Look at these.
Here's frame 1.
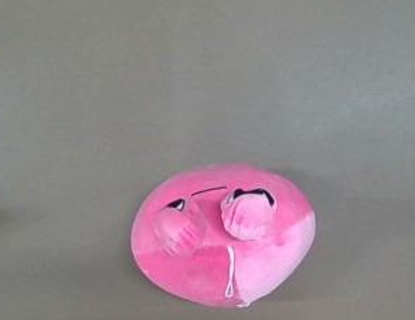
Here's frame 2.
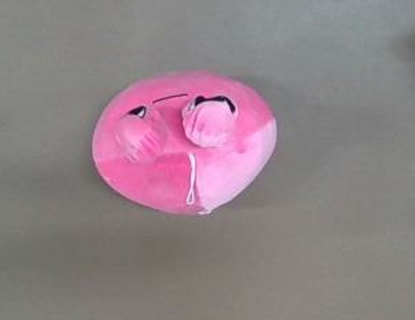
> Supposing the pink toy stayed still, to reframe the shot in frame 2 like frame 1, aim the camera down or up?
up
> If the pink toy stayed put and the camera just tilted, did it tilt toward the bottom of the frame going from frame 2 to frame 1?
no
